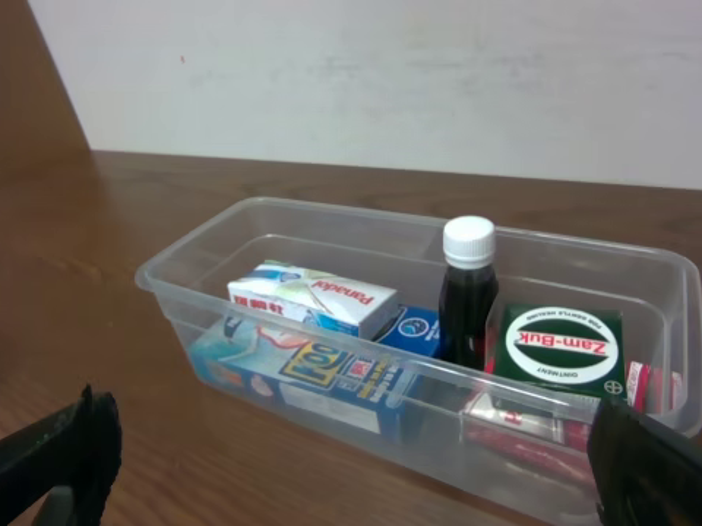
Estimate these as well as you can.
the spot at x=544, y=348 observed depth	252 mm
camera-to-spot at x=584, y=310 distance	270 mm
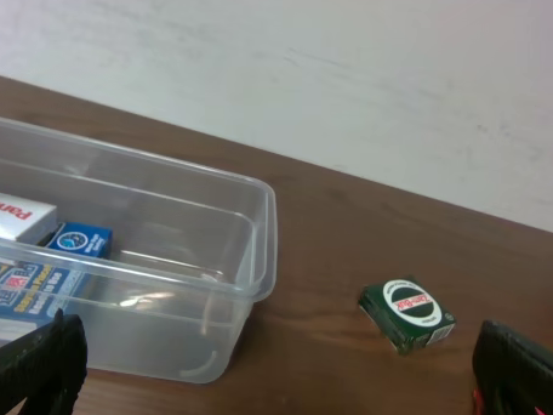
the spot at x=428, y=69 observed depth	534 mm
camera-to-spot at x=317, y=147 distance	603 mm
